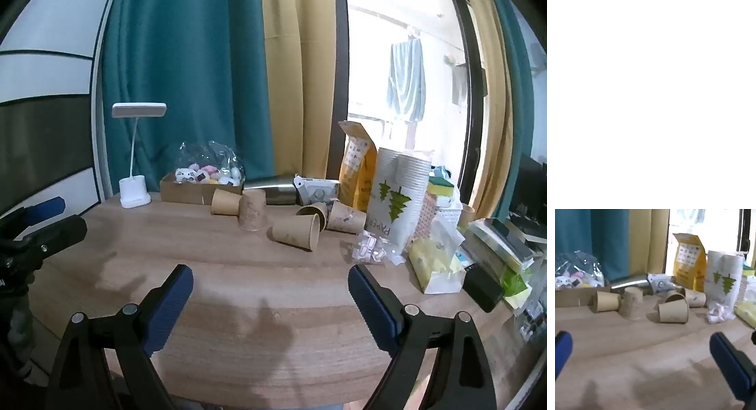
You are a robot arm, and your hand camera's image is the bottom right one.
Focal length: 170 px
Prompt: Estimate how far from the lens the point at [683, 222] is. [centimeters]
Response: That's 164.2 cm.

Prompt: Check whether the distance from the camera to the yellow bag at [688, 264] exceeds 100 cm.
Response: no

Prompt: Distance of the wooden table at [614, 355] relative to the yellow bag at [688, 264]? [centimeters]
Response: Looks like 46.0 cm.

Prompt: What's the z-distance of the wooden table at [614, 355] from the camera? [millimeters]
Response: Roughly 345 mm.

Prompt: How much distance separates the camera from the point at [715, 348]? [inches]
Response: I'd estimate 4.2 in.

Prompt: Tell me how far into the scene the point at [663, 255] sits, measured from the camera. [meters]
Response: 0.690 m.

